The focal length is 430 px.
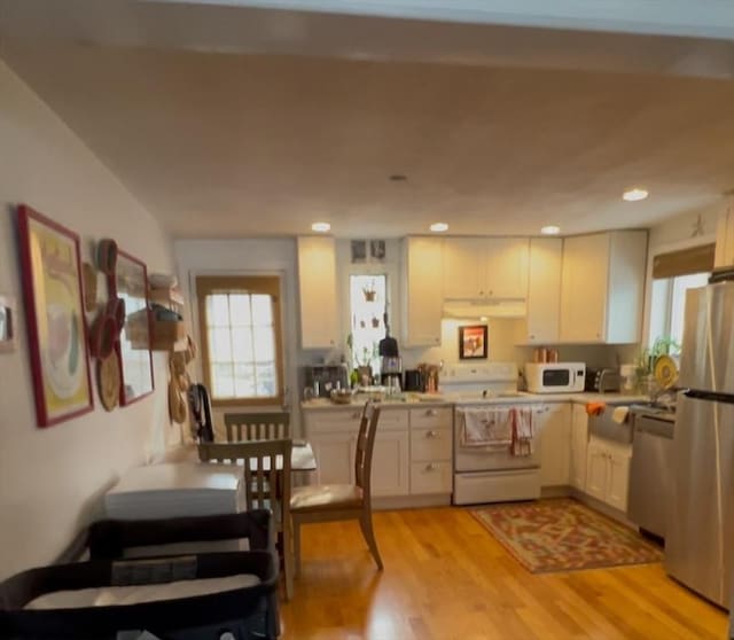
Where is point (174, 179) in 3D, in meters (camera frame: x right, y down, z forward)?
(-0.96, -0.70, 2.15)

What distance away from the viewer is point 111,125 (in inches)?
60.9

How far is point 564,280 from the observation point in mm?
3951

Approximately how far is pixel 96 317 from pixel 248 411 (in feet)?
7.27

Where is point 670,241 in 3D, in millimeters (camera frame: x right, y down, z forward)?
(2389, -619, 3408)

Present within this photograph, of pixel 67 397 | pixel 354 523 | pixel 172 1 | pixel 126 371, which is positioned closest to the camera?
pixel 172 1

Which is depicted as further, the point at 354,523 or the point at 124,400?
the point at 354,523

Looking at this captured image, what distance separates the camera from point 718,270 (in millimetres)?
2486

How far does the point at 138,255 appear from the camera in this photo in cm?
254

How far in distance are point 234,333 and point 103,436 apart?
2.06m

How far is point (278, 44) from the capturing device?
90cm

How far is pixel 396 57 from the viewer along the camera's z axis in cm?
95

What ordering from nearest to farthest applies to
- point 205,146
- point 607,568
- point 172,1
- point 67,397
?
point 172,1 < point 67,397 < point 205,146 < point 607,568

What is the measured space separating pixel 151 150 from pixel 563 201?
2.32m

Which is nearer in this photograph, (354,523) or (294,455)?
(294,455)

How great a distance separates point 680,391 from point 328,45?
2.63 m

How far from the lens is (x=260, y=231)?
3.52 m

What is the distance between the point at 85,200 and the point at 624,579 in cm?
343

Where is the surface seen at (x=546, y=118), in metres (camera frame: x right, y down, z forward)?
(0.64, -0.72, 1.54)

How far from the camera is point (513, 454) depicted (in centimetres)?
360

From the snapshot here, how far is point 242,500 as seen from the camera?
200 cm

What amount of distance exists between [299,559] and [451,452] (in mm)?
1491

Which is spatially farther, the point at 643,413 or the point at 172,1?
the point at 643,413
